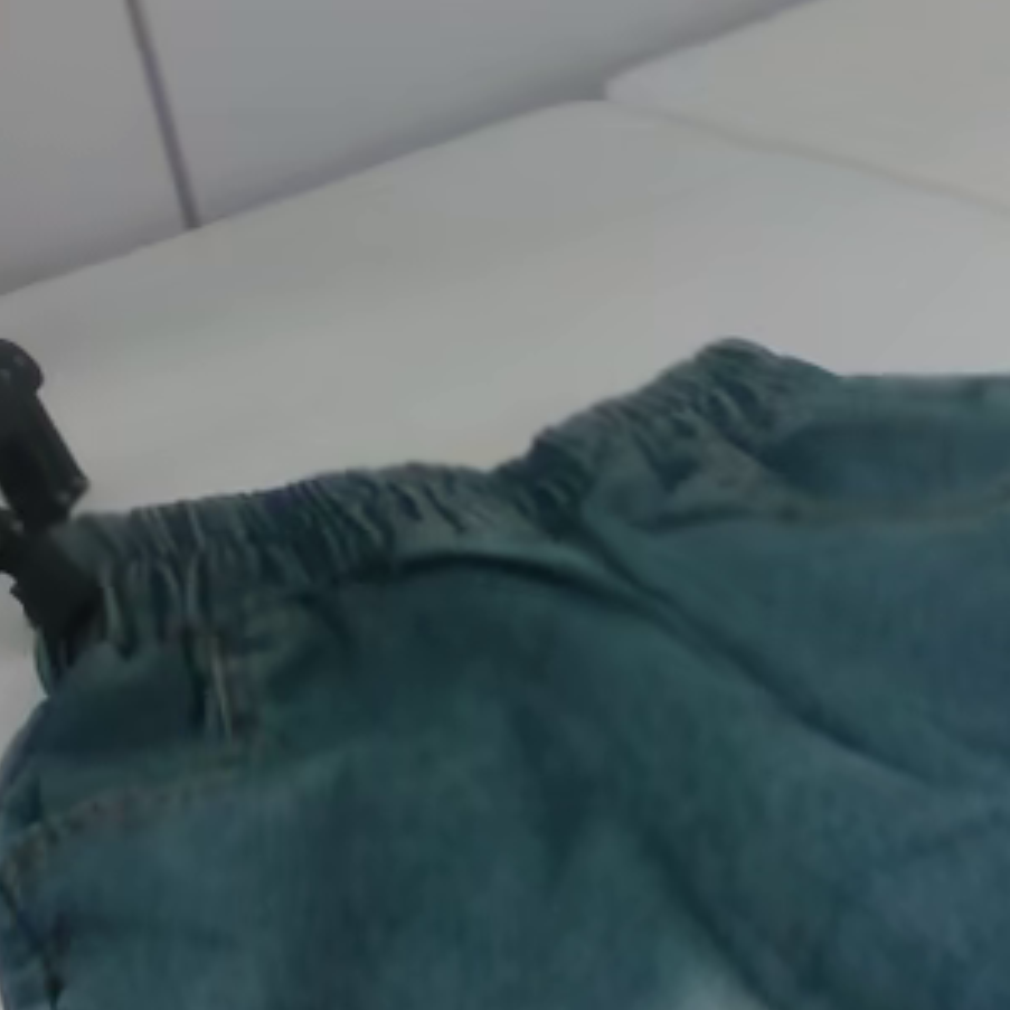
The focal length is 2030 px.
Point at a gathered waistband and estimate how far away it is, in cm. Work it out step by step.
Location: (313, 545)
Opposite edges: (105, 587), (820, 388)
Size in pixels = sqrt((820 - 105)**2 + (587 - 388)**2) = 742 px
Actual size ~ 21.1 cm
Depth = focal length * actual size / size in pixels = 2030 * 21.1 / 742 = 57.7 cm
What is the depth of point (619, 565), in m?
0.53
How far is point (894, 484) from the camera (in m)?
0.54
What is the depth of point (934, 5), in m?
0.93
